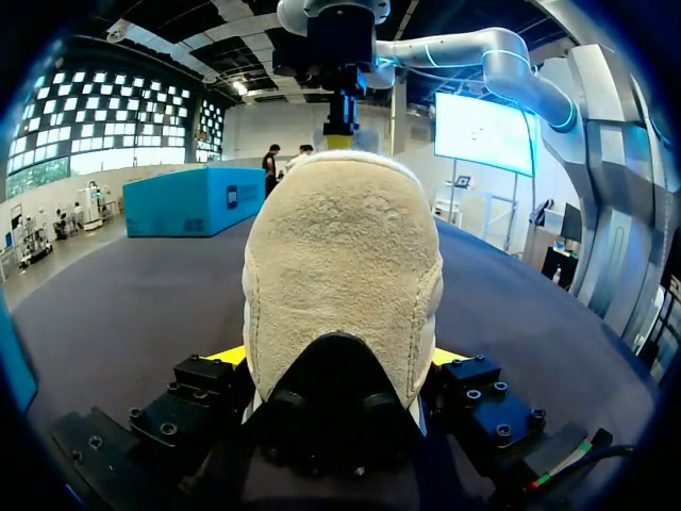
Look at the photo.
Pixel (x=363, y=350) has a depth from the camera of 6.7 cm.
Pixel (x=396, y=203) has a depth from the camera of 7.0 cm.
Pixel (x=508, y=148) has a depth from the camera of 136.5 cm.
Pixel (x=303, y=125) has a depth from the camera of 575.4 cm.
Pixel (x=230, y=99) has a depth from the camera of 513.1 cm.
